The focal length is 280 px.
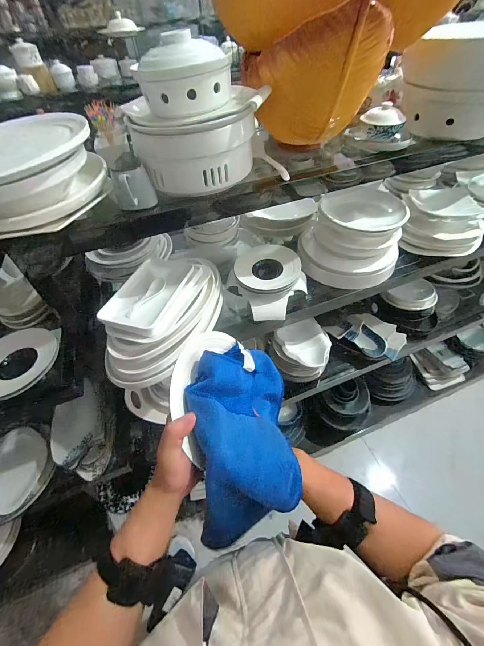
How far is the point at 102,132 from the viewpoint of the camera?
68.8 cm

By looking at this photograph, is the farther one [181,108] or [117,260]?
[117,260]

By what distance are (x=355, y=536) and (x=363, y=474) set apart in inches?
52.97

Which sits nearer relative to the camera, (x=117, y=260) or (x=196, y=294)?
(x=196, y=294)

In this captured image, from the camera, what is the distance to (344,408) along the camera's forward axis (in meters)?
1.335

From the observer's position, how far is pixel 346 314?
1.059 m

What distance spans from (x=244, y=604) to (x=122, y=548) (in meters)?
0.145

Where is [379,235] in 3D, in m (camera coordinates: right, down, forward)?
(0.377, -0.241, 0.749)

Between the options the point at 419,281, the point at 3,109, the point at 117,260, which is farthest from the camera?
the point at 3,109

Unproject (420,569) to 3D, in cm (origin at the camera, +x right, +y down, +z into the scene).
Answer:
(19.9, 27.1, 33.0)

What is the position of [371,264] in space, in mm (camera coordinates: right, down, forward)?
(400, -185, 850)

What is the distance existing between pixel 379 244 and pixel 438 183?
26.38 inches

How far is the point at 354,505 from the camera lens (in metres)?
0.379

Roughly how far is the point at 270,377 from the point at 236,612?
0.285 m

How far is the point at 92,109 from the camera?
2.137ft

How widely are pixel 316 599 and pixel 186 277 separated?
65.4 centimetres

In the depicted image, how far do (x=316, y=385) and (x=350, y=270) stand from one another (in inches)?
21.84

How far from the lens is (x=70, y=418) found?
95.2cm

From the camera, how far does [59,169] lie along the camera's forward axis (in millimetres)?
519

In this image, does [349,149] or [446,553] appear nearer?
[446,553]

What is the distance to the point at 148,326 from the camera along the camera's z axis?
2.163ft

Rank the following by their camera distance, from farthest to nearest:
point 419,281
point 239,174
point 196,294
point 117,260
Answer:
1. point 419,281
2. point 117,260
3. point 196,294
4. point 239,174

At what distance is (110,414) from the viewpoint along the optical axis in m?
0.984
